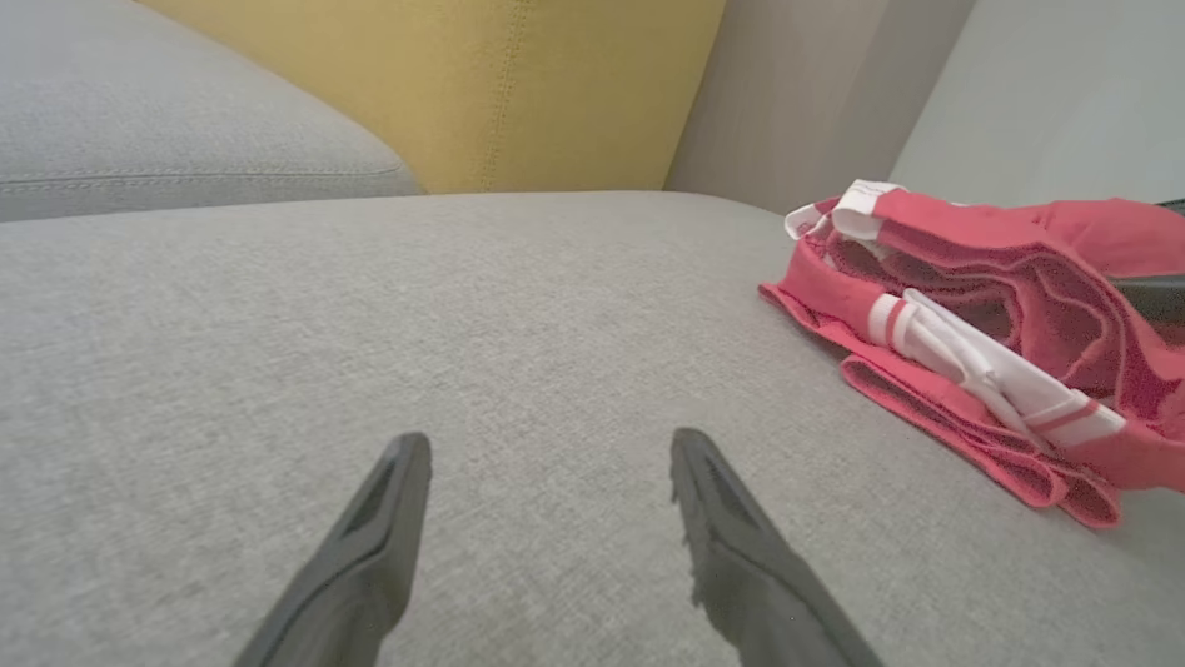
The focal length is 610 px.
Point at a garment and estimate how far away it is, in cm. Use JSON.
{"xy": [1004, 347], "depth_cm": 21.3}
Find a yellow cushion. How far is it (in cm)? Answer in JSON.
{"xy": [503, 36], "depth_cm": 52.3}
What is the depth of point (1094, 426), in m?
0.193
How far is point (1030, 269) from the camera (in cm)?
21.4
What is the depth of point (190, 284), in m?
0.194
